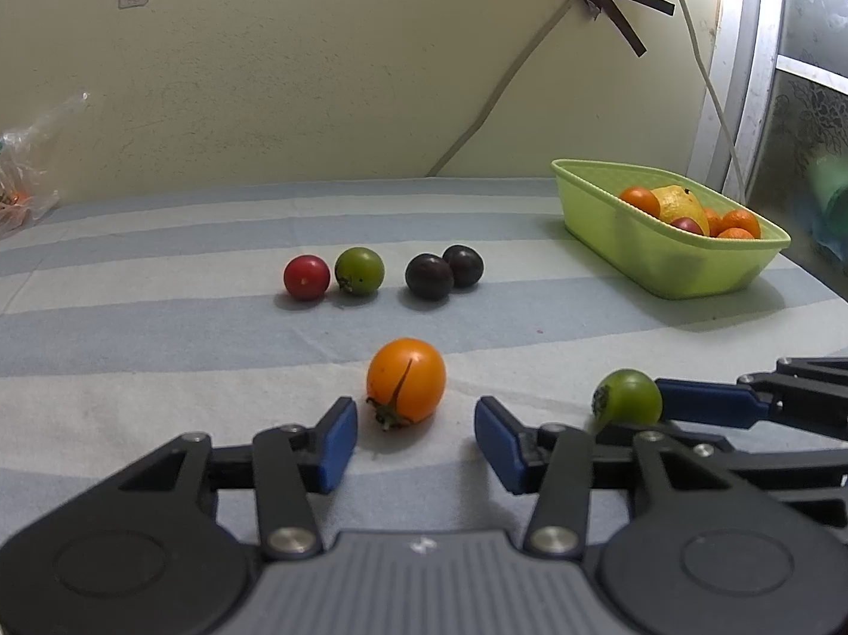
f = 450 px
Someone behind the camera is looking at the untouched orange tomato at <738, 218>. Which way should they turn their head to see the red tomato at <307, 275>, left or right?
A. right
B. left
B. left
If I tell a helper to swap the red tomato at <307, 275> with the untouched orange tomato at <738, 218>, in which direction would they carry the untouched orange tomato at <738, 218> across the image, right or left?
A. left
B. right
A. left
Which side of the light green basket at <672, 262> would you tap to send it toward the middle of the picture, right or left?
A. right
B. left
A. right
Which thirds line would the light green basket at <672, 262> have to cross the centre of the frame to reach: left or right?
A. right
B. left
B. left
